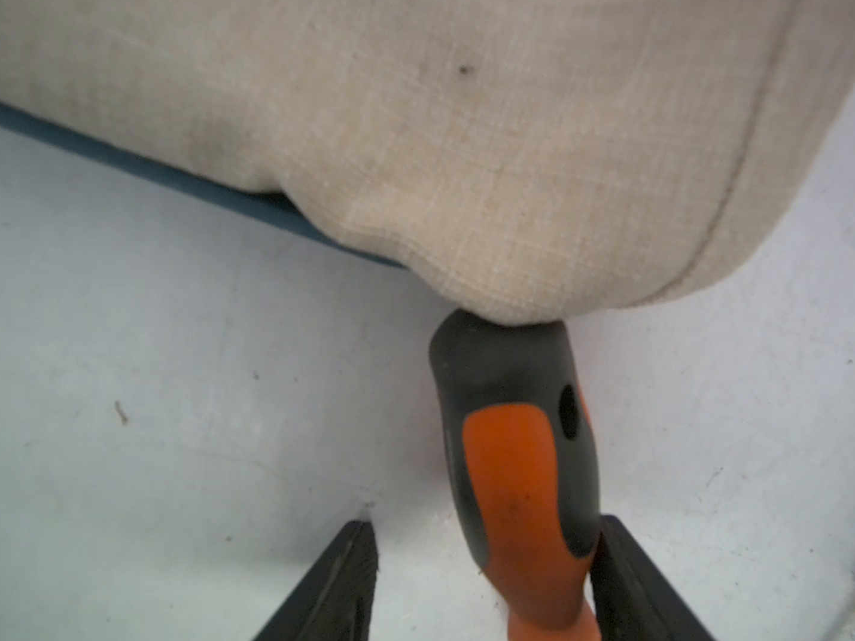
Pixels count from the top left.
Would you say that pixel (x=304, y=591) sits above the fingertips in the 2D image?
No.
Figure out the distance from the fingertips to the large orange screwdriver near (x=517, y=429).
About 0.044 meters from the large orange screwdriver near (x=517, y=429).
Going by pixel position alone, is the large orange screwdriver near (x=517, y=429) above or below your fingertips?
The large orange screwdriver near (x=517, y=429) appears above the fingertips in the picture.
